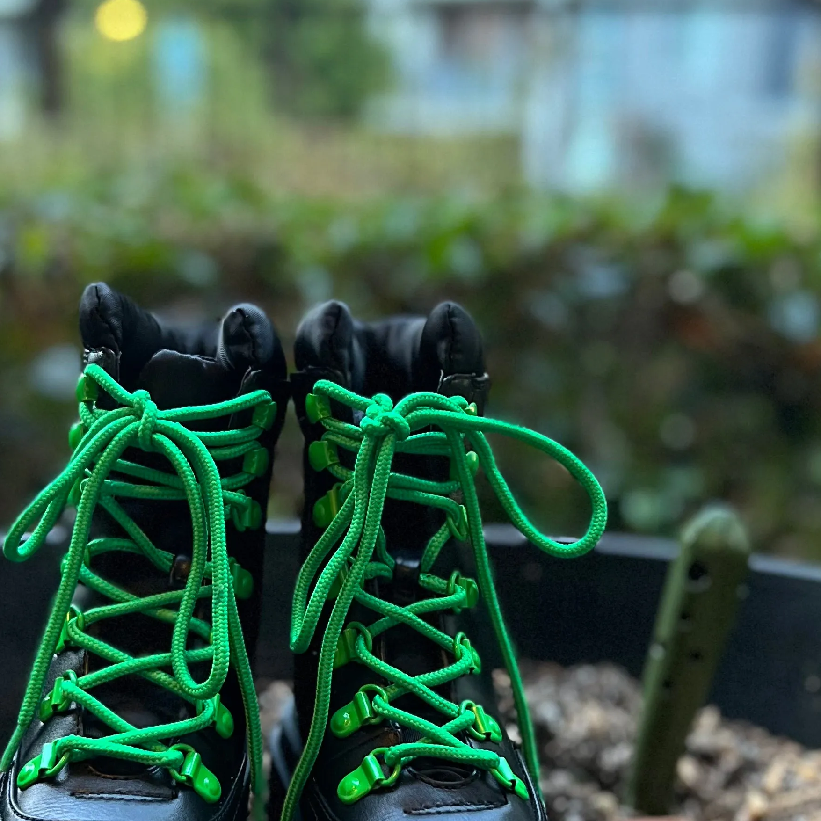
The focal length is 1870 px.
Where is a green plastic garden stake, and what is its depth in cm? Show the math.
Location: (686, 646)
Edges: (642, 814), (727, 505)
Size in the image = √((727 - 642)² + (814 - 505)²) = 320 px
Real size ≈ 13.4 cm
Distance = focal length · real size / size in the image = 1870 · 13.4 / 320 = 78.3 cm
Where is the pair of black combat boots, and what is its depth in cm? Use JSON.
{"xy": [366, 797], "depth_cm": 59.7}
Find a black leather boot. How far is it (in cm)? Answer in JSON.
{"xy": [116, 797], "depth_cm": 58.2}
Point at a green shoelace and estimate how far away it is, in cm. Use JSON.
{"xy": [370, 561], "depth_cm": 63.9}
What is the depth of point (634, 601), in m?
0.889
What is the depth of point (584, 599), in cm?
89.4
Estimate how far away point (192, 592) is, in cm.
61.8
